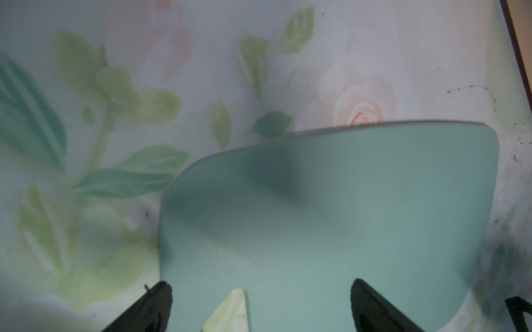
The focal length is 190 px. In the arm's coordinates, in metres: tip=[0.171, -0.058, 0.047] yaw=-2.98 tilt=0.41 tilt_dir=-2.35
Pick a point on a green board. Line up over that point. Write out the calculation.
Green board: at (287, 218)
Spot straight below the gripper: (244, 235)
Offset right in the picture ≈ 0.032 m
Offset up in the picture ≈ 0.007 m
Picture right, in the arm's axes = (cos(yaw), sin(yaw)) = (cos(-2.98), sin(-2.98)) = (-0.987, -0.161)
Picture up, in the arm's axes = (-sin(yaw), cos(yaw)) = (0.161, -0.987)
Move = offset right * picture right + offset up * picture up = 0.032 * (-0.987, -0.161) + 0.007 * (0.161, -0.987) = (-0.030, -0.012) m
Goal = tip + move = (0.171, -0.058) + (-0.030, -0.012) = (0.141, -0.070) m
Distance to move = sqrt((-0.030)^2 + (-0.012)^2) = 0.032 m
Lined up before the move (within 0.02 m)? 0.032 >= 0.02, so no
